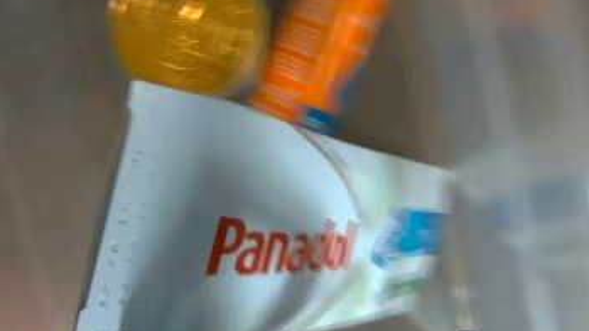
* **pixel (537, 83) z-depth:** 8 in
* **pixel (71, 274) to pixel (537, 83) straight line:** 8 in
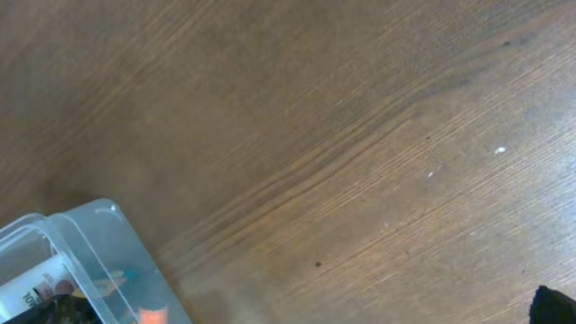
* **pixel (490, 196) z-depth:** 14 in
* **pixel (248, 132) to pixel (41, 288) straight line:** 9 in
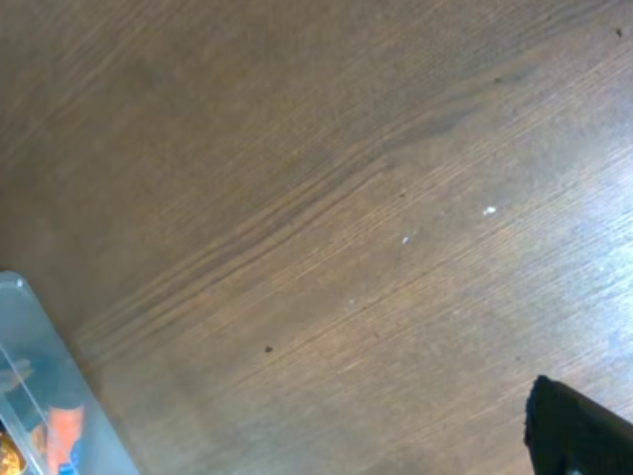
* **pixel (313, 30) z-depth:** 14 in
* **pixel (630, 411) to pixel (563, 303) straight line:** 3 in
